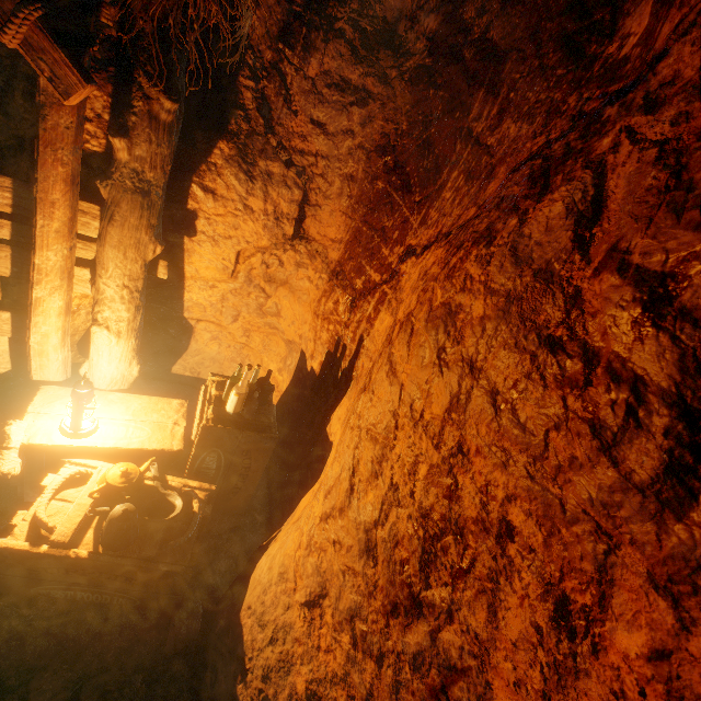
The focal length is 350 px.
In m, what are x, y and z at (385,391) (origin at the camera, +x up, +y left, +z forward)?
(-0.19, -0.16, 1.66)

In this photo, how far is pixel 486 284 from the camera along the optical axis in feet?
4.16

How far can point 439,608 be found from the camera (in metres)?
1.28

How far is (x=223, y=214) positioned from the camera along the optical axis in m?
3.04

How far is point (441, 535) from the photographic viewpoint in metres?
1.30

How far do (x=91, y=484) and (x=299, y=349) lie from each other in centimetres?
202

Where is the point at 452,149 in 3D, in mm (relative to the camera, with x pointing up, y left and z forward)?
(1212, -617, 2113)

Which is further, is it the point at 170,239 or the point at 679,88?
the point at 170,239

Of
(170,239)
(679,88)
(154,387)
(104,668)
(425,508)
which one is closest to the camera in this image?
(679,88)

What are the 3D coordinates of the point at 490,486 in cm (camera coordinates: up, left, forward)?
(-45, -46, 116)

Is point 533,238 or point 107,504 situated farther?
point 107,504

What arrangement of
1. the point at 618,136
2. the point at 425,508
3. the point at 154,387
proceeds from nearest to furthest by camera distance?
1. the point at 618,136
2. the point at 425,508
3. the point at 154,387

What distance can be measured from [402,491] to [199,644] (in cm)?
201

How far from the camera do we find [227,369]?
13.9ft

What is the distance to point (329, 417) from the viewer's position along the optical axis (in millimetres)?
2898

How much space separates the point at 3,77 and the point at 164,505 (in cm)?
292

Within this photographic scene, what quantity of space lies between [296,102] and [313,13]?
0.58 m

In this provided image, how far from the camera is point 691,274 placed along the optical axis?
71 centimetres

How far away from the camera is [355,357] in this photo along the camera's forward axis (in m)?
2.70

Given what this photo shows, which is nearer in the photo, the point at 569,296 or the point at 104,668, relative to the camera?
the point at 569,296

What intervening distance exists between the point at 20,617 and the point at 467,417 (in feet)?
9.49

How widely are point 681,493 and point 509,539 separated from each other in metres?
0.51

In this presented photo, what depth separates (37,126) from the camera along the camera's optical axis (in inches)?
79.2
